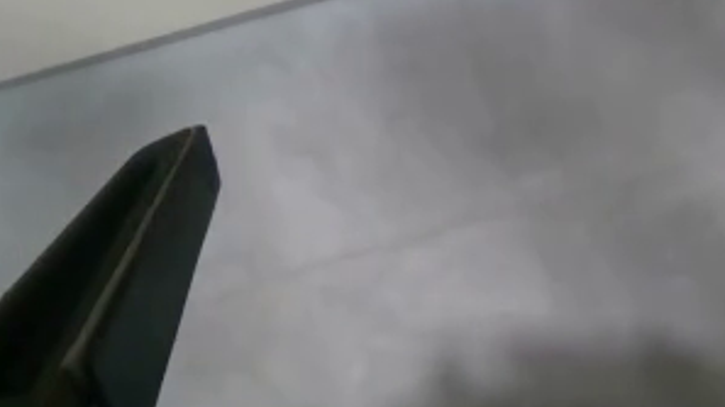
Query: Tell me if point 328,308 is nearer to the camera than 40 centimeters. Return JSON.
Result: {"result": false}
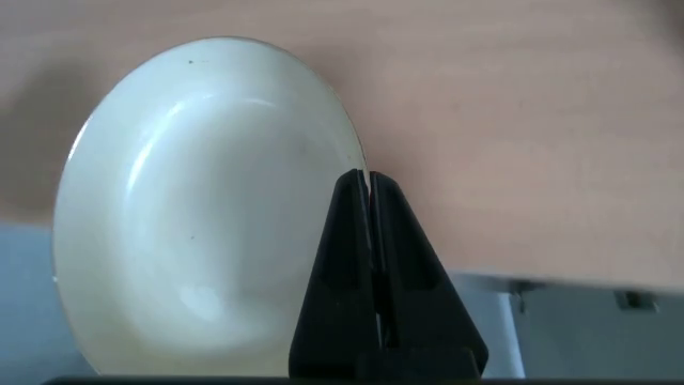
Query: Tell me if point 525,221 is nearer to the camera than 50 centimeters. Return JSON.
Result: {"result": true}
